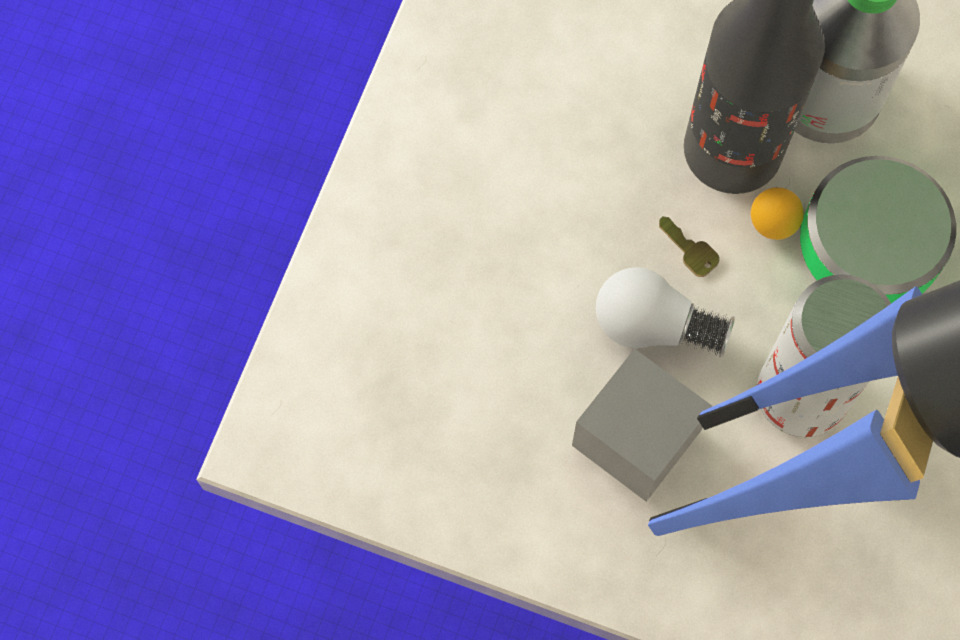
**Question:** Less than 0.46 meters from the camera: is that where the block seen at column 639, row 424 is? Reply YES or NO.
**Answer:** NO.

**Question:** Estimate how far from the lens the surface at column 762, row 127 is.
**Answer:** Roughly 0.968 meters.

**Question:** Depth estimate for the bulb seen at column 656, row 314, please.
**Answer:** Roughly 0.991 meters.

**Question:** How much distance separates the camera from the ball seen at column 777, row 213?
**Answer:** Roughly 1.023 meters.

